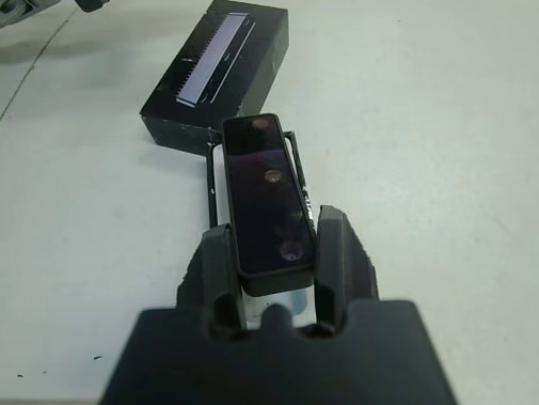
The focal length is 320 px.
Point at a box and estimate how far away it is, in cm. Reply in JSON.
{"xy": [220, 77], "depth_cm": 18.4}
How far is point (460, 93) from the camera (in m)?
0.205
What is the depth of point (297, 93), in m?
0.209
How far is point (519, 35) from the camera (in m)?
0.229
